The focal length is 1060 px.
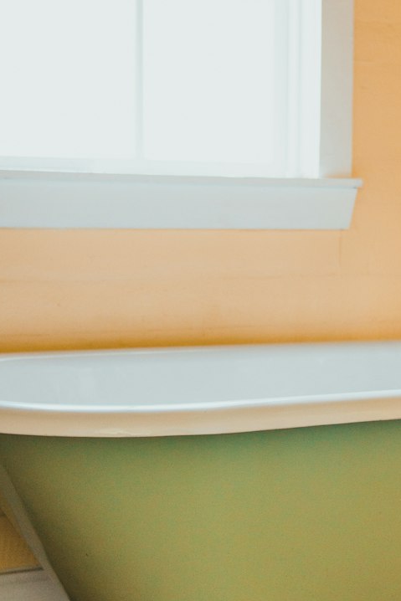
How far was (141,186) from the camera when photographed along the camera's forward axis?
2.49 meters

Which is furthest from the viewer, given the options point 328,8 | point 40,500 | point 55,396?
point 328,8

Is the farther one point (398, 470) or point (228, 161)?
point (228, 161)

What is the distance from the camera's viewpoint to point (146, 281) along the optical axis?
2550 millimetres

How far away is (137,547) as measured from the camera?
1.76 meters

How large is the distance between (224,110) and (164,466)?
4.17ft

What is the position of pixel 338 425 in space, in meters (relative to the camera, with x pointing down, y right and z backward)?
(0.21, 0.23, -1.80)

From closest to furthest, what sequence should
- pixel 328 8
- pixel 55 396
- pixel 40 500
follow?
pixel 40 500, pixel 55 396, pixel 328 8

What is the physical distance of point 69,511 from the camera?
1745mm

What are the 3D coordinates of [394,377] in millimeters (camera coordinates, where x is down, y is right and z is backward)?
(191, 485, -2633)

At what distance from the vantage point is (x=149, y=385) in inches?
94.0

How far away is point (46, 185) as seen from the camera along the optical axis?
2411mm

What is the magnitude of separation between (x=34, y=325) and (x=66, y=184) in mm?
327

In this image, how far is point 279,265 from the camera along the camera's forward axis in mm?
2689

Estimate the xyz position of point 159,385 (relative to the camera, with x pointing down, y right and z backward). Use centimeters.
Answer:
(19, -9, -240)

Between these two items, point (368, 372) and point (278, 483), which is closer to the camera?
point (278, 483)

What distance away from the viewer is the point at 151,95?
8.70ft

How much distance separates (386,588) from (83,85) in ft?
4.54

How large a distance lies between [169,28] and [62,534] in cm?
140

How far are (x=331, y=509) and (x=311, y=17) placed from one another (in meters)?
1.41

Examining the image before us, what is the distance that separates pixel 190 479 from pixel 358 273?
1.20 m

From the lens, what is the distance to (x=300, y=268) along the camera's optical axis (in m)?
2.71
